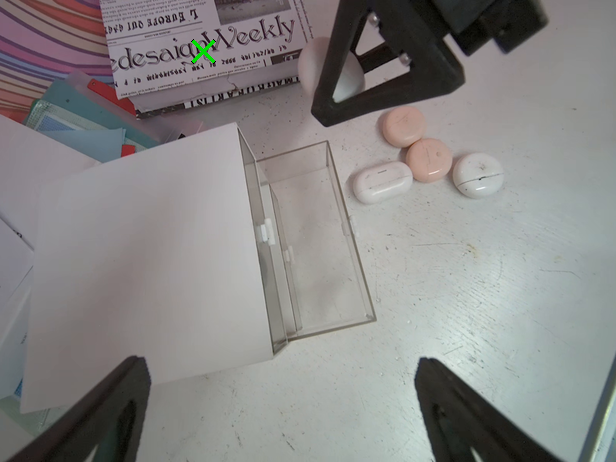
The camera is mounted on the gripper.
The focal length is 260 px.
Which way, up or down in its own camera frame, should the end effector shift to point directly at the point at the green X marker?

Up

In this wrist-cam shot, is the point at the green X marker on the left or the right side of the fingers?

Left

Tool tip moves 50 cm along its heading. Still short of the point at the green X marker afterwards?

No

